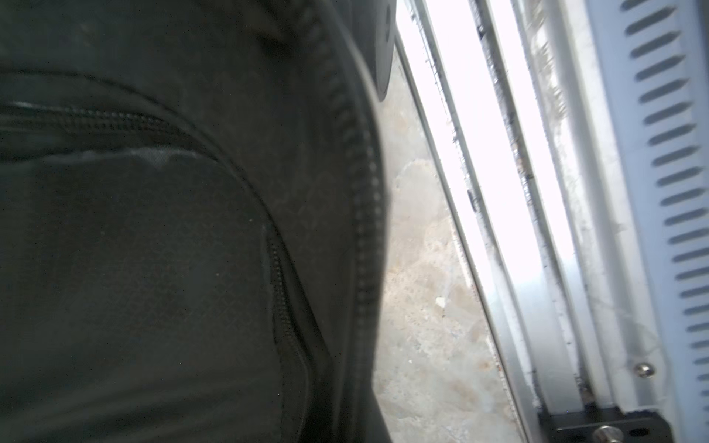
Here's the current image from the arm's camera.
(1) How far is the surface at column 583, row 60 from where the picture was taken? Give it in inches. Answer in a sentence.
Solution: Seen from the camera, the surface at column 583, row 60 lies at a depth of 5.5 in.
(2) What's the z-distance of the surface at column 604, row 46 from the camera? Give it in inches. Answer in a sentence.
Solution: The distance from the camera to the surface at column 604, row 46 comes out to 5.4 in.
(3) distance from camera to the surface at column 507, row 308? Give it in inches. Answer in a sentence.
Solution: Along the camera's viewing axis, the surface at column 507, row 308 is 7.1 in out.
(4) What's the distance from my viewpoint to the surface at column 635, row 56? Give it in inches. Answer in a sentence.
Solution: The camera is separated from the surface at column 635, row 56 by 5.3 in.
(5) 9 in — is the surface at column 640, row 126 closer than that to the camera? (Y/N)
Solution: Y
(6) Depth reading at the surface at column 505, row 66? Give it in inches. Answer in a sentence.
Solution: The depth at the surface at column 505, row 66 is 5.9 in.
(7) camera to the surface at column 537, row 59 distance pls
Give it in inches. Answer in a sentence.
Solution: The image puts the surface at column 537, row 59 at a depth of 5.7 in.
(8) Find the real distance, not the image one, between the surface at column 583, row 60 and the surface at column 507, row 308. Give it in inches. Answer in a sentence.
Solution: As the crow flies, the surface at column 583, row 60 to the surface at column 507, row 308 is 5.9 in.
